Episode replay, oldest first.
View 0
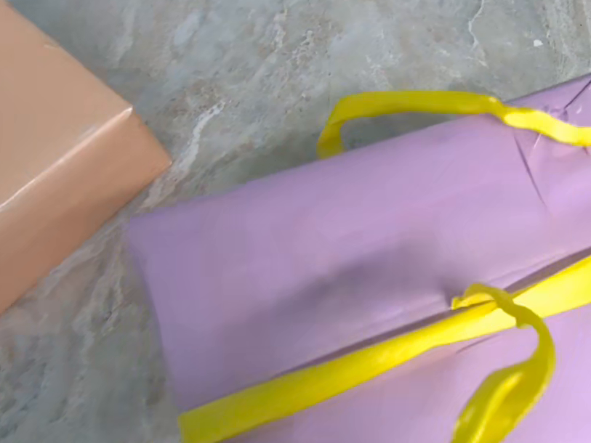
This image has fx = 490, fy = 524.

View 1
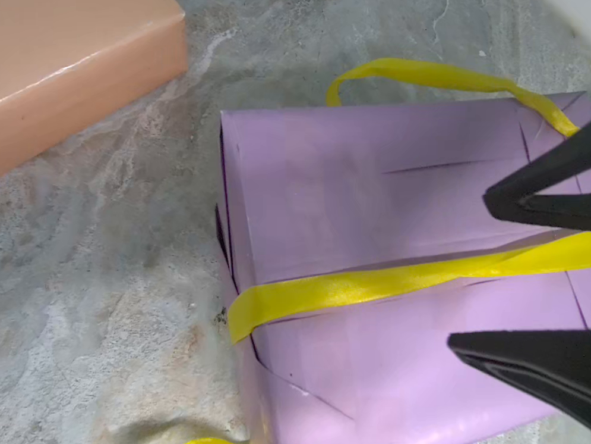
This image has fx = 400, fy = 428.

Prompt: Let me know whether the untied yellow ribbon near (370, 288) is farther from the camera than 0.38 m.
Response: no

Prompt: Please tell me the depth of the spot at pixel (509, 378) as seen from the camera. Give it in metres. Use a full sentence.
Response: The camera is separated from the spot at pixel (509, 378) by 0.127 m.

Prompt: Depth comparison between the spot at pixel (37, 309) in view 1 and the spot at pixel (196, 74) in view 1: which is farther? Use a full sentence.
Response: Out of the spot at pixel (37, 309) in view 1 and the spot at pixel (196, 74) in view 1, the one further from the camera is the spot at pixel (196, 74) in view 1.

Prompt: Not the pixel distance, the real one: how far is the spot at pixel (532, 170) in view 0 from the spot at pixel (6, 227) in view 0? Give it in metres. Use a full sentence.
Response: distance from the spot at pixel (532, 170) in view 0 to the spot at pixel (6, 227) in view 0 is roughly 0.281 m

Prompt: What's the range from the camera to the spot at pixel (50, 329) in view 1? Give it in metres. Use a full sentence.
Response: The spot at pixel (50, 329) in view 1 appears at a camera distance of 0.262 m.

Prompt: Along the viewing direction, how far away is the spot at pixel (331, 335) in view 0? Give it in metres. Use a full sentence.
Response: The camera sees the spot at pixel (331, 335) in view 0 at a depth of 0.193 m.

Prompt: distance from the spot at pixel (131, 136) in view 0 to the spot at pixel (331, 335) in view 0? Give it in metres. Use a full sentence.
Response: The estimated distance from the spot at pixel (331, 335) in view 0 to the spot at pixel (131, 136) in view 0 is 0.206 m.

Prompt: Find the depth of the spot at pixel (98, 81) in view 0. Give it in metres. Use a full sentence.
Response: The range from the camera to the spot at pixel (98, 81) in view 0 is 0.346 m.

